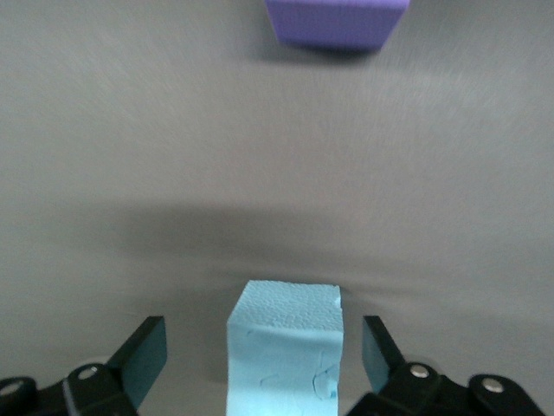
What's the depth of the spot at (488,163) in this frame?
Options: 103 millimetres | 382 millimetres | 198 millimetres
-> 198 millimetres
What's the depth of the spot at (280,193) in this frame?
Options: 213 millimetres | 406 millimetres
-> 213 millimetres
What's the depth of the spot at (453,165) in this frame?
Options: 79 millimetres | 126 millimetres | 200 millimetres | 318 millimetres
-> 200 millimetres
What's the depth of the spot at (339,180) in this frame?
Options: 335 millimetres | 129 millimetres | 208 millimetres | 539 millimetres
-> 208 millimetres
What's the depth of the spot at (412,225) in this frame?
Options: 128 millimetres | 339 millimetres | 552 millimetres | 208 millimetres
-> 208 millimetres
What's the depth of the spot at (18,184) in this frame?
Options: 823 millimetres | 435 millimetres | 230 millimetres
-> 230 millimetres
